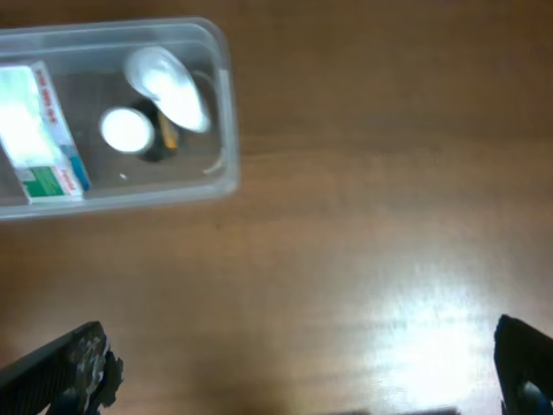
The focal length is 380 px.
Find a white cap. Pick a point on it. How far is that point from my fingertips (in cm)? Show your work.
Where the fingertips would meet: pixel (286, 343), depth ≈ 9.5 cm
White cap: pixel (127, 130), depth ≈ 26.5 cm
Forward = object depth - fingertip depth = 26.5 - 9.5 = 17.0 cm
Right of the fingertips ≈ -11.3 cm
Down from the fingertips ≈ -8.8 cm
Straight-line distance = √(forward² + right² + down²) = √(17.0² + (-11.3)² + (-8.8)²) = 22.2 cm
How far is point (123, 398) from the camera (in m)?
0.42
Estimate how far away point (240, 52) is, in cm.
37.2
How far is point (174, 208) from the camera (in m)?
0.39
